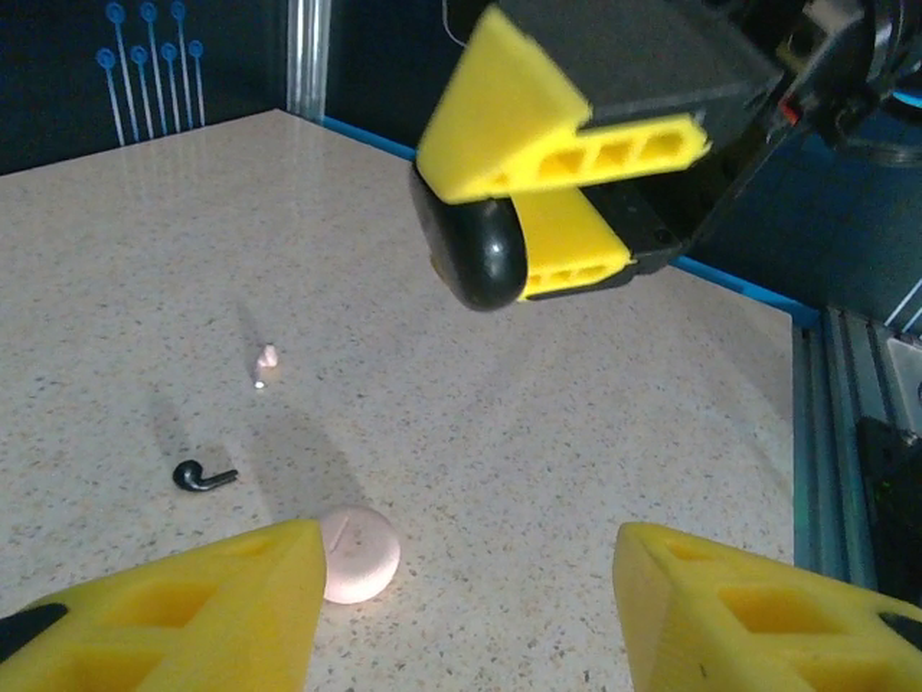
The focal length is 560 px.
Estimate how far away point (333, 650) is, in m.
0.25
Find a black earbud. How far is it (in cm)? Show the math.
Position in the image: (188, 475)
Edge pixels: (173, 475), (236, 475)
Size in the image = 236 - 173 = 63 px
Physical size ≈ 3.2 cm
Depth = focal length * physical size / size in the image = 560 * 3.2 / 63 = 28.4 cm
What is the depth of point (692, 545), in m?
0.07
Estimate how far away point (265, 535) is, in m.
0.08
